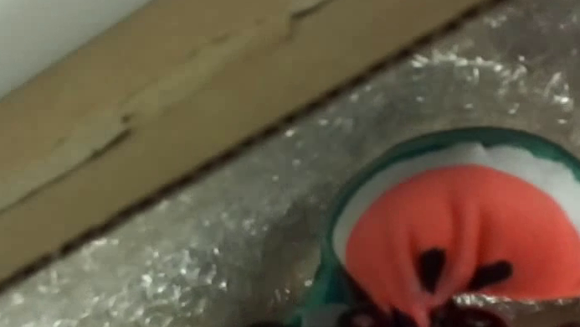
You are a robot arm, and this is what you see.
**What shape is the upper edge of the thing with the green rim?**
Its upper edge is a rounded arch.

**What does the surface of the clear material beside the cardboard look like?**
It looks crinkled and shiny, with many small bright glints.

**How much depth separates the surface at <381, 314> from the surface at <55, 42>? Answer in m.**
It's 0.057 m farther away.

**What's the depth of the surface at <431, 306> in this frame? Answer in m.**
0.139 m.

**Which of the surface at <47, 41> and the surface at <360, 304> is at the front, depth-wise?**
the surface at <360, 304>

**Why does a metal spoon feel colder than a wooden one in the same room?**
Metal conducts heat away from your hand faster than wood does.

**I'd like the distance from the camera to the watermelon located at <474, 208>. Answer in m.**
About 0.143 m from the camera.

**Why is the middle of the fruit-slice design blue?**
It isn't blue; it's coral red.

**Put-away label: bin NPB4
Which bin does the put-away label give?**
Bin NPB4

